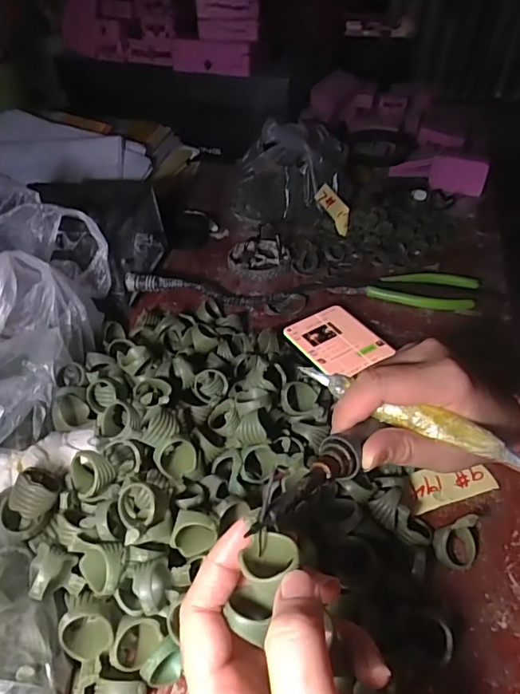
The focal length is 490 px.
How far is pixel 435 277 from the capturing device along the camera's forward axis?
0.531 metres

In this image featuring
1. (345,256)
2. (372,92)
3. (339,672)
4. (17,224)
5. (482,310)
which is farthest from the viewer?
(372,92)

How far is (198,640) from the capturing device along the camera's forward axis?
19.7 cm

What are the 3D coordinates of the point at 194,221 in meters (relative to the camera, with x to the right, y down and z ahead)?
(-0.082, -0.156, 0.605)

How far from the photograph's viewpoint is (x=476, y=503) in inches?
13.29

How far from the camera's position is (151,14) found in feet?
2.066

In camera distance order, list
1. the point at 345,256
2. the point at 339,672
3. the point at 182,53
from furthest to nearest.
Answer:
the point at 182,53 > the point at 345,256 > the point at 339,672

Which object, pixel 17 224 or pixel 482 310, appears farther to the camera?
pixel 482 310

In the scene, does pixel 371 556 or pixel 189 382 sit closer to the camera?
pixel 371 556

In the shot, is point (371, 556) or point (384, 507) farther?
point (384, 507)

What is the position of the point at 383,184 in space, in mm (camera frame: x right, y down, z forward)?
(173, -228, 686)

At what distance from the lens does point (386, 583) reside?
273 millimetres

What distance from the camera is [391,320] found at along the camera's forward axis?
48.9cm

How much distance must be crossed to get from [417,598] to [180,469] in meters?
0.156

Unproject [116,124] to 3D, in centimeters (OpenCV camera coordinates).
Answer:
(-22.0, -34.0, 74.5)

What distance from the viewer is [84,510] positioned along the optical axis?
0.951 ft

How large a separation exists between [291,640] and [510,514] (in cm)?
23.3

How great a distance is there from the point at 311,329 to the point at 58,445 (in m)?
0.241

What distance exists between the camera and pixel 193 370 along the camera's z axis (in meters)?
0.366

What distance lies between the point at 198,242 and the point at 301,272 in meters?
0.134

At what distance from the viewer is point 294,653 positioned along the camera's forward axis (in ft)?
0.528

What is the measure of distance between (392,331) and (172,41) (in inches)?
19.01

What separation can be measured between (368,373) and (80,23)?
656mm
